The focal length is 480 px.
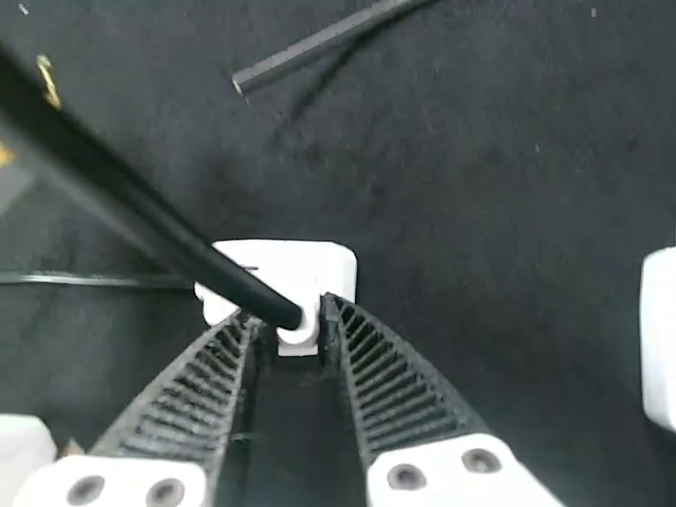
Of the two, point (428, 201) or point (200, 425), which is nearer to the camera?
point (200, 425)

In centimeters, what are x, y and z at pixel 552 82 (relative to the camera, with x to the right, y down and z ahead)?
(7.4, -5.5, 16.1)

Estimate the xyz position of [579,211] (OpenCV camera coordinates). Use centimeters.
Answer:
(7.9, -1.1, 15.5)

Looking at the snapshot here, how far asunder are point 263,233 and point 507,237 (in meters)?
0.087

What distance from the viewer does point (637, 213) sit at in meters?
0.150

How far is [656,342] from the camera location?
0.443 feet

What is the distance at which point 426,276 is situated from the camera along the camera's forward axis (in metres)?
0.164

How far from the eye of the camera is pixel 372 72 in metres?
0.178

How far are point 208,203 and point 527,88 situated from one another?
12.4 centimetres

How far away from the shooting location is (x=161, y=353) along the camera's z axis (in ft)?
0.614

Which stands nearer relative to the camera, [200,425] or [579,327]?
[200,425]

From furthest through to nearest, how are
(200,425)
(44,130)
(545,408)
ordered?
(545,408), (200,425), (44,130)

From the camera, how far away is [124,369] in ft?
0.625

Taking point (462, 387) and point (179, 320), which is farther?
point (179, 320)

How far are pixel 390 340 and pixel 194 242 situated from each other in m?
0.048

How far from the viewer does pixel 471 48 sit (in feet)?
0.557

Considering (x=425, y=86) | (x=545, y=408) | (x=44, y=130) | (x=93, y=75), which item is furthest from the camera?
(x=93, y=75)

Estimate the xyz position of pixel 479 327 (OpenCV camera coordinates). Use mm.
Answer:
(48, 27, 158)

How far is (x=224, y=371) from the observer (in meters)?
0.100

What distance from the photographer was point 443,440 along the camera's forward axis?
0.081 meters

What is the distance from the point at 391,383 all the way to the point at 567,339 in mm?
83

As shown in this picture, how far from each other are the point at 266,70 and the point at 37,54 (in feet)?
0.390

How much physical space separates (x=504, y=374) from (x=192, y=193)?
0.436ft
